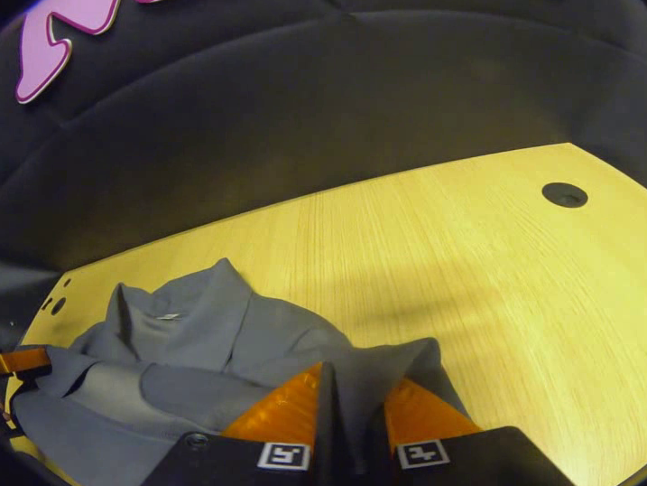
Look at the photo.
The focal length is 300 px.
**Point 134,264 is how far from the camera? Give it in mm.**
400

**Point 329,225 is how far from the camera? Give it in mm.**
320

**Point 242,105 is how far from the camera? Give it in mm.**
257

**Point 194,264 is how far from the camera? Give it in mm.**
342

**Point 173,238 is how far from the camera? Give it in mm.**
415

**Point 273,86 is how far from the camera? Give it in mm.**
244

